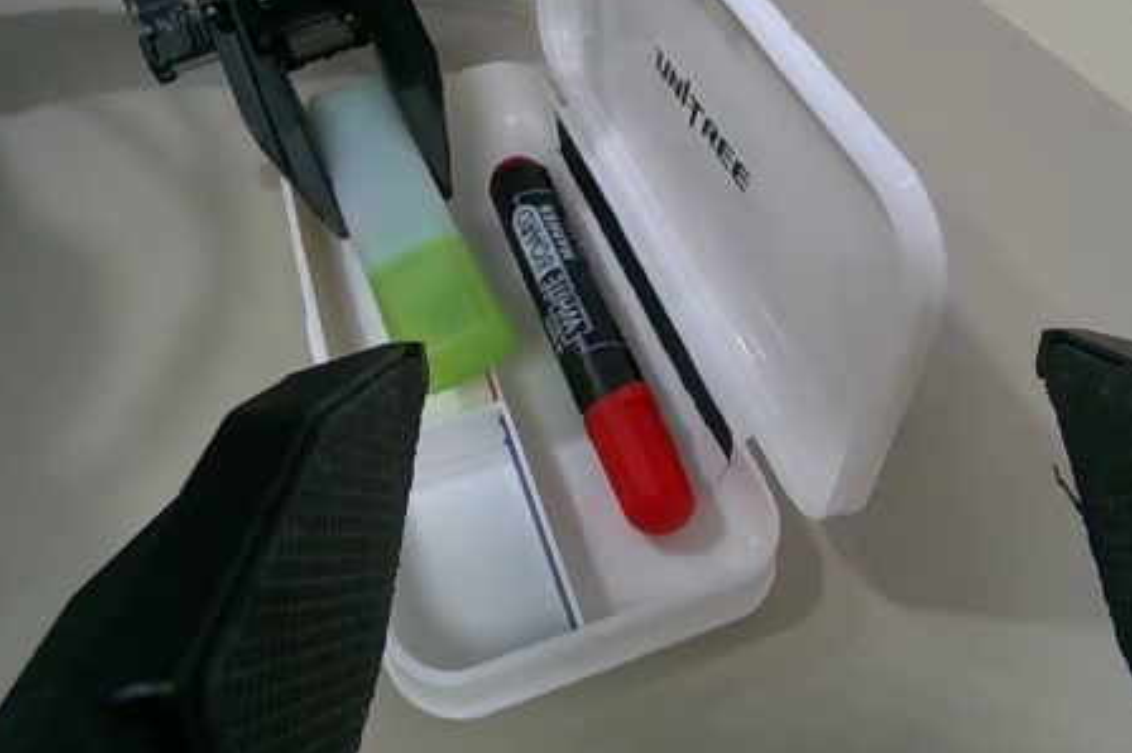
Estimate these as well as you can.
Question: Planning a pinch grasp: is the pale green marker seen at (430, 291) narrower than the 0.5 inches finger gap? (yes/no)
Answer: no

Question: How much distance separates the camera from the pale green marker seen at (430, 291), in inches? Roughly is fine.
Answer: approx. 9 inches

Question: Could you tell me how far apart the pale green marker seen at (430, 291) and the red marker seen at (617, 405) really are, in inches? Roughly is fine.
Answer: approx. 2 inches

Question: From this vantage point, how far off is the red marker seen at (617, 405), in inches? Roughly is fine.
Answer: approx. 9 inches

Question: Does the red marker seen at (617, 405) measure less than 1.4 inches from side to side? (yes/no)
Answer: yes

